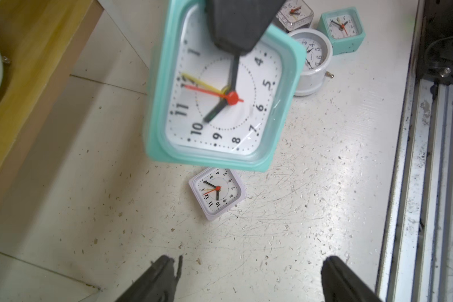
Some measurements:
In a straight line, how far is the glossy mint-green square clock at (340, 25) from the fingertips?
It measures 0.367 m.

